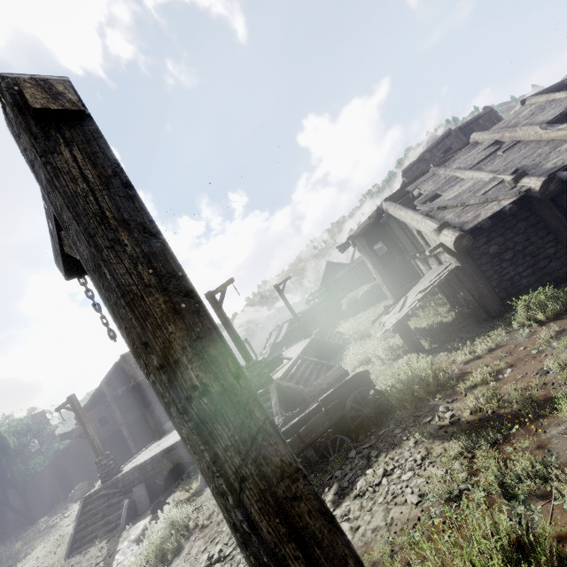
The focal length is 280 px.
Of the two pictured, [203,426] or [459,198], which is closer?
[203,426]

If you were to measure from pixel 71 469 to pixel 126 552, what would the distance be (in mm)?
32518

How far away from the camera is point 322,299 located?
35750mm

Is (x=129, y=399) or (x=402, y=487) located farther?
(x=129, y=399)

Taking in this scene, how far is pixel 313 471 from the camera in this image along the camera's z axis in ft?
21.8

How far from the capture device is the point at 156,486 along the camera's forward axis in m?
12.5

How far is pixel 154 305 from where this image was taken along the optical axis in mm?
1102

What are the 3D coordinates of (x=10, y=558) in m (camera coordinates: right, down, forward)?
(-17.25, 17.36, 17.89)

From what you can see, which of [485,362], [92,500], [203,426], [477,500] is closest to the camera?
[203,426]

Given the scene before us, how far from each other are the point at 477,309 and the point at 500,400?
4.54 m

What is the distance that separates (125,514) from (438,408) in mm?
13007

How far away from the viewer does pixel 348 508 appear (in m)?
4.93

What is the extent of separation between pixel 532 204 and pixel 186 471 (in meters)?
17.3

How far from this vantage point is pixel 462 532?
3158 mm

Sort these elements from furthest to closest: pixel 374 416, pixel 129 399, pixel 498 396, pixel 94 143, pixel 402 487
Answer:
pixel 129 399 → pixel 374 416 → pixel 498 396 → pixel 402 487 → pixel 94 143

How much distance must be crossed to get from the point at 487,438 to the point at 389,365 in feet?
19.4

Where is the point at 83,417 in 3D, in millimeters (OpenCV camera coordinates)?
(-10488, 7046, 14883)

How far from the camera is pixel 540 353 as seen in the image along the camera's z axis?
5.69m

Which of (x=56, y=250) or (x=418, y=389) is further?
(x=418, y=389)

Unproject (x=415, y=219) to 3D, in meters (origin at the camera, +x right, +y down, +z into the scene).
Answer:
(5.12, -2.50, 11.03)

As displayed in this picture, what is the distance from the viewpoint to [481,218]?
335 inches

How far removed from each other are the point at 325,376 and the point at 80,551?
13.2m

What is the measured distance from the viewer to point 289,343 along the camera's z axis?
33781mm
